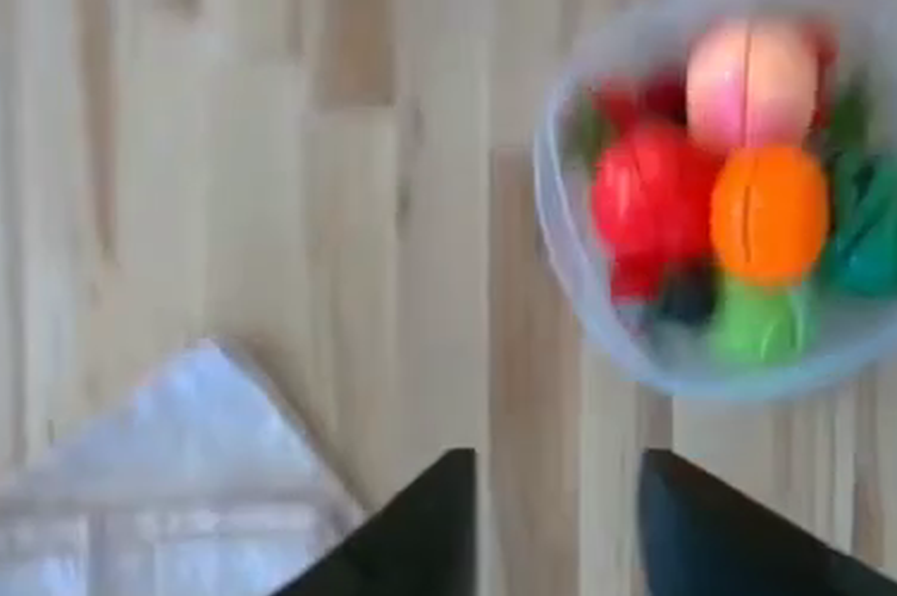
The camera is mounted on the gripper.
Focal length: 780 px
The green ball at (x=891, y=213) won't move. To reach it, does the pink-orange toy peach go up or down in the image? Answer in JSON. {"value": "down"}
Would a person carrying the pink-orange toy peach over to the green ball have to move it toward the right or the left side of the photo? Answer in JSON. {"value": "right"}
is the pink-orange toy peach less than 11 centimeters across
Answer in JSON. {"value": true}
